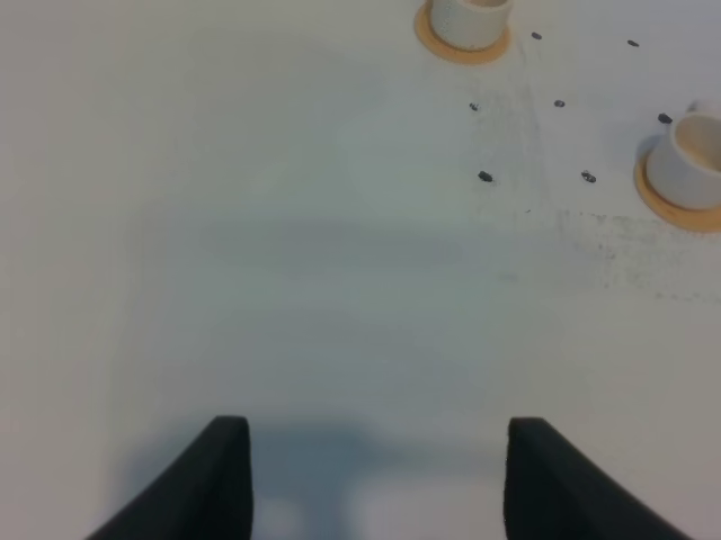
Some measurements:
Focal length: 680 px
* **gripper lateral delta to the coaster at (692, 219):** 19.6 cm to the right
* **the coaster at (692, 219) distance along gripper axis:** 29.5 cm
